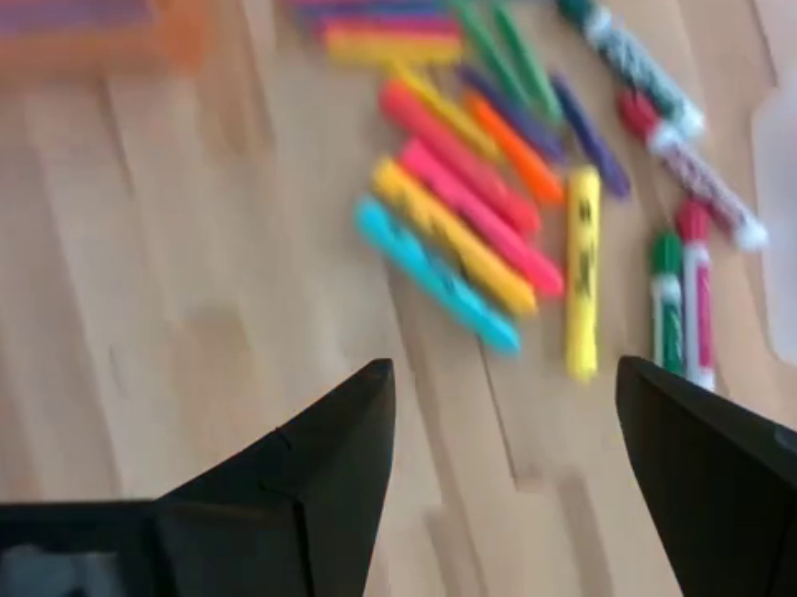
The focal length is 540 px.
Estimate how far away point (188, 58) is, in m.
0.315
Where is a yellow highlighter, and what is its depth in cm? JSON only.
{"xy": [399, 189], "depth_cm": 30.8}
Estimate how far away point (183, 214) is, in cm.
31.4
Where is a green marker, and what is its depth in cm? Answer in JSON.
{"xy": [669, 347], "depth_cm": 31.6}
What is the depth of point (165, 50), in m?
0.299
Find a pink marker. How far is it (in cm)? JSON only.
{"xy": [419, 160], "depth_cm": 30.9}
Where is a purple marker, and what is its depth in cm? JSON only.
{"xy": [598, 155], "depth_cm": 32.6}
